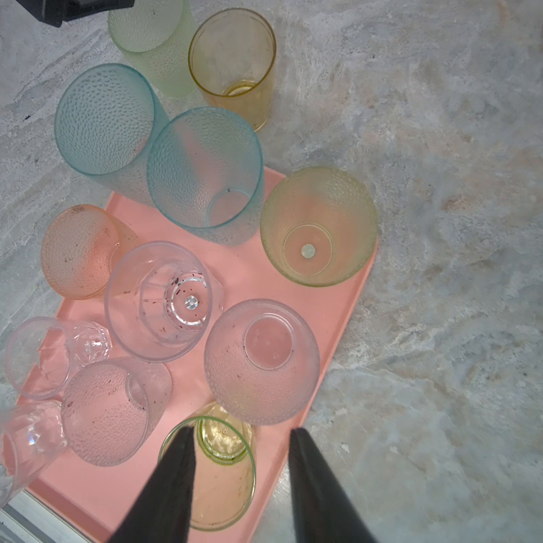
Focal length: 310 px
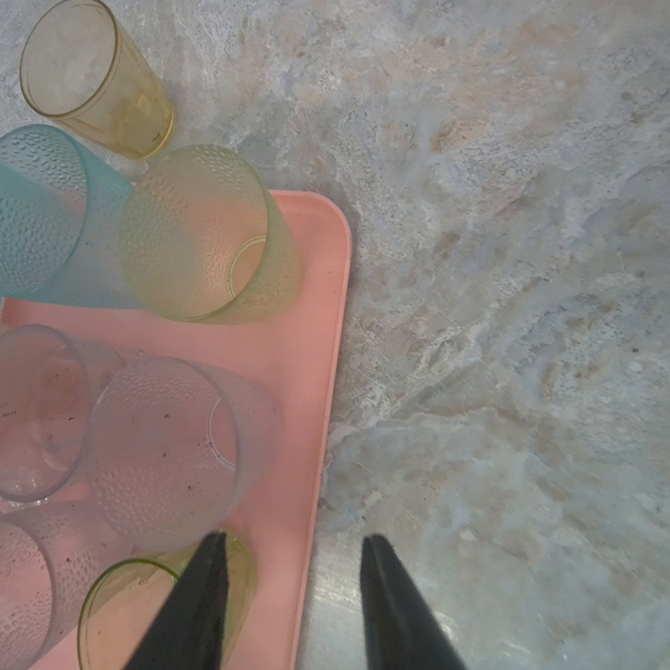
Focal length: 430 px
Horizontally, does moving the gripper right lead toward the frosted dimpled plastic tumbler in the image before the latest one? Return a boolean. false
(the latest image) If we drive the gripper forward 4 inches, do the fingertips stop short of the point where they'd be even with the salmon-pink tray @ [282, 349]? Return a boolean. true
